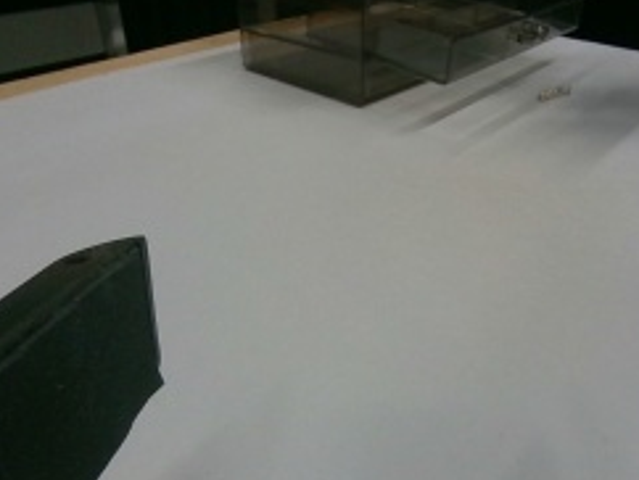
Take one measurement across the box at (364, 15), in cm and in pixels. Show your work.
Actual span ~ 28.4 cm
Edges: (242, 22), (582, 5)
Span in the image = sqrt((582 - 242)**2 + (22 - 5)**2) = 340 px
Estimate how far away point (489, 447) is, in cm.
18.1
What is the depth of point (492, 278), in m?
0.26
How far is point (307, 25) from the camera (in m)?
0.42
